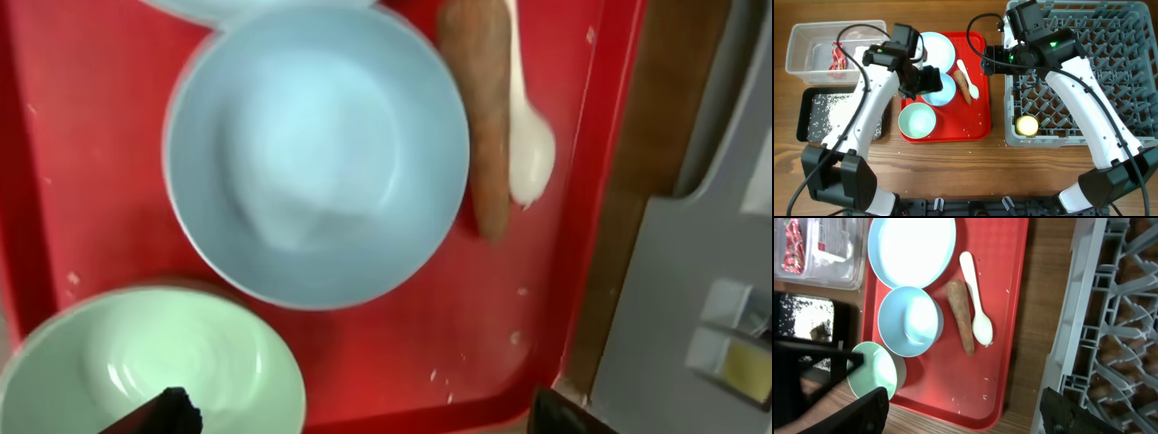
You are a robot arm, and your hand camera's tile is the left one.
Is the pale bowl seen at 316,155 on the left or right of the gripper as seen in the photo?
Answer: Left
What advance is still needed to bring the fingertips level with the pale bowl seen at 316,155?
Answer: Approximately 14.4 cm
